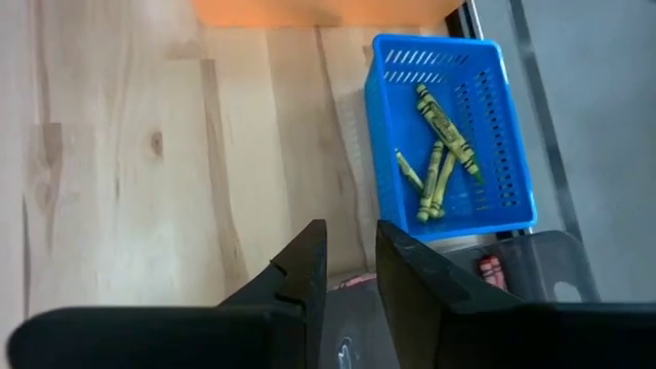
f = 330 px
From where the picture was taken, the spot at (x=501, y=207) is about 26.9 centimeters away.
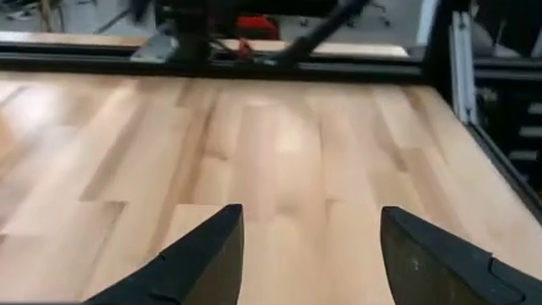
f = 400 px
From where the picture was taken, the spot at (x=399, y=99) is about 54.4 centimeters away.
